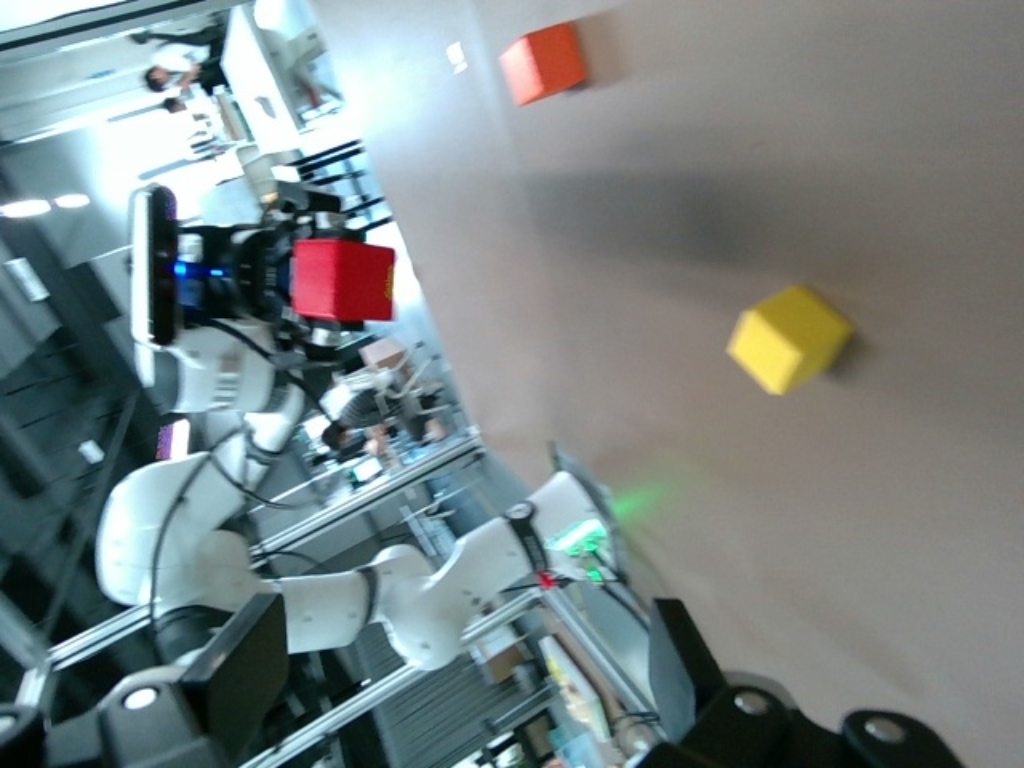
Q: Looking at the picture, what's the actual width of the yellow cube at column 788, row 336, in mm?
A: About 67 mm
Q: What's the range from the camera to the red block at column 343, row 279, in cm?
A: About 38 cm
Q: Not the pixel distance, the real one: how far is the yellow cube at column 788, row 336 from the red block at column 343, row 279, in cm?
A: About 29 cm
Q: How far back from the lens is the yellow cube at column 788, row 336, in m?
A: About 0.40 m
